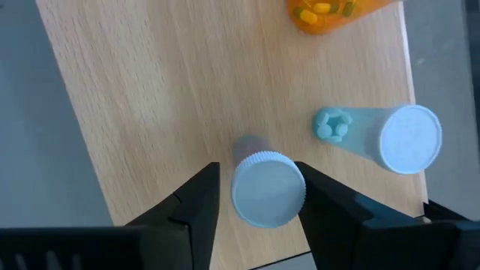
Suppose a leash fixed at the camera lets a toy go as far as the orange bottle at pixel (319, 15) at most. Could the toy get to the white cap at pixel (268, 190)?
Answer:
Yes
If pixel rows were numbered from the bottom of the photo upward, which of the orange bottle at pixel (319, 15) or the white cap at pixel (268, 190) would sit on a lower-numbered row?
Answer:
The white cap
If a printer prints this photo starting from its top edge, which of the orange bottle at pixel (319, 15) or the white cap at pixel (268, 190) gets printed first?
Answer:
The orange bottle
